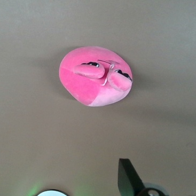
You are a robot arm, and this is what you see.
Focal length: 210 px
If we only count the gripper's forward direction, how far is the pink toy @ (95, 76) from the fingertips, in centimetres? The pink toy @ (95, 76): 25.3 centimetres.
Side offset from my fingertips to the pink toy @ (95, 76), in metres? Around 0.060 metres right.
